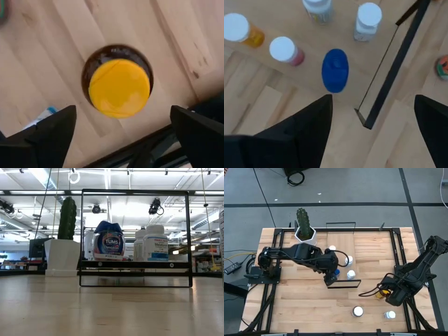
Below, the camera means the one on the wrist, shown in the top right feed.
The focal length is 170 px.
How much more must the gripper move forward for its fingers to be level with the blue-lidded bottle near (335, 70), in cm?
14.6 cm or so.
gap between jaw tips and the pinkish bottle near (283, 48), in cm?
Around 20.8 cm, I'd say.
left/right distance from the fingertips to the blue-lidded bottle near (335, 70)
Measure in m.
0.048 m to the left or so.
